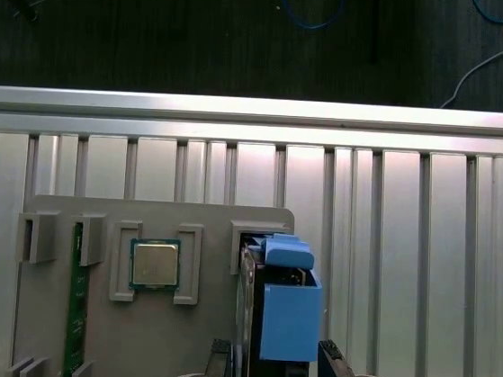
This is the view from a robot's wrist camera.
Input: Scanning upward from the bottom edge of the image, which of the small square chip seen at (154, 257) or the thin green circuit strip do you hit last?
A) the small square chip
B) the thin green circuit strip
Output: A) the small square chip
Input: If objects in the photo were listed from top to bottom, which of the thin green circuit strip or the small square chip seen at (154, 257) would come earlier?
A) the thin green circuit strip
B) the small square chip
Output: B) the small square chip
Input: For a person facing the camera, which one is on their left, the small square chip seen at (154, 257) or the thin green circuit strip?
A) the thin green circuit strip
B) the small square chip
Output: B) the small square chip
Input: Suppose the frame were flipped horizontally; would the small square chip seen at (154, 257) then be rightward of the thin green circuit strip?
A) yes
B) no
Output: B) no
